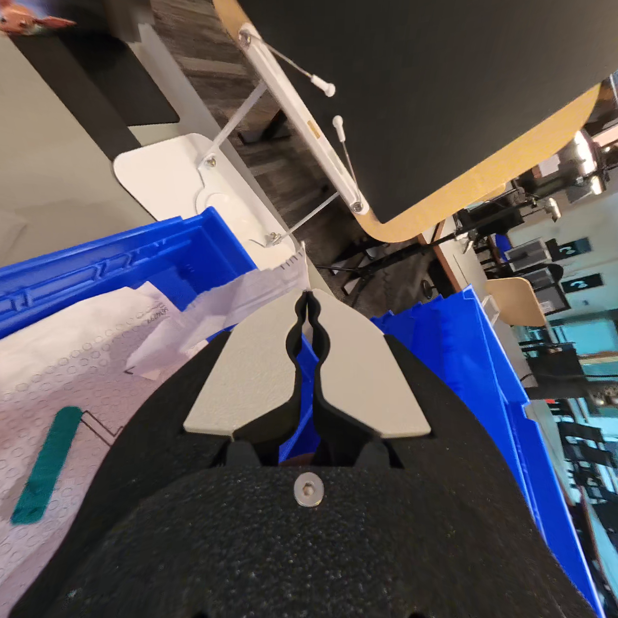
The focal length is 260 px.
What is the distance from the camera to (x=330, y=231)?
2024 mm

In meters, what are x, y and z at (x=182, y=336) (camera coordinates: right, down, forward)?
(-0.104, 0.022, 0.212)

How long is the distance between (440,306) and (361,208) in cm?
14.8

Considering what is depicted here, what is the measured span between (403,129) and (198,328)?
0.282 metres

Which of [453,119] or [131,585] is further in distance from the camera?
[453,119]

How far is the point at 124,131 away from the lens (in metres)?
0.304

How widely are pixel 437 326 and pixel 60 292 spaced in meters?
0.328

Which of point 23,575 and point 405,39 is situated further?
point 405,39

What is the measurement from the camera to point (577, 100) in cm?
23.6

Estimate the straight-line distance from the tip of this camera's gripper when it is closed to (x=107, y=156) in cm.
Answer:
30.3

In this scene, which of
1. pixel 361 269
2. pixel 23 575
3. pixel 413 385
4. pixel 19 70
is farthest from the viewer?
pixel 361 269

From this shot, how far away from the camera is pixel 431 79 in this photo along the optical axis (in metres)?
0.244

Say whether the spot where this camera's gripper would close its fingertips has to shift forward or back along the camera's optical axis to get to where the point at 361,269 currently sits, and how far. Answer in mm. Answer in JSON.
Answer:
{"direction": "forward", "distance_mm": 1584}

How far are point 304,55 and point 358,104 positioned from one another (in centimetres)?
6.8

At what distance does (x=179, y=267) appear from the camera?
0.296m

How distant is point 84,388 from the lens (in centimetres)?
20.3

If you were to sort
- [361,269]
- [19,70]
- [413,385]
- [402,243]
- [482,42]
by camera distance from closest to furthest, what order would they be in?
1. [413,385]
2. [482,42]
3. [19,70]
4. [361,269]
5. [402,243]

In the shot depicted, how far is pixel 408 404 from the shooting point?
7.1 centimetres

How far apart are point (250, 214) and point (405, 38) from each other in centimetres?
25.7

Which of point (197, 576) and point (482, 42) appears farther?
point (482, 42)

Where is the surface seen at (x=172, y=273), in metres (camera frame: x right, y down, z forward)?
(-0.154, -0.040, 0.292)

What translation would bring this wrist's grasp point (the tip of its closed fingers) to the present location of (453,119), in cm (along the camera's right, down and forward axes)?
(14.4, -17.9, 11.3)

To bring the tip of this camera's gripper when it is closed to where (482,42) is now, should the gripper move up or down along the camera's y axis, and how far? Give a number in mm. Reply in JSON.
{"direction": "up", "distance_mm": 224}

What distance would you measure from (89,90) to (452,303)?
1.545 feet

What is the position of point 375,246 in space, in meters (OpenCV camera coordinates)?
(0.531, -0.506, 2.083)

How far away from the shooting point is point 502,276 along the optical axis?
9.329 feet

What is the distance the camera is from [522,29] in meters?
0.219
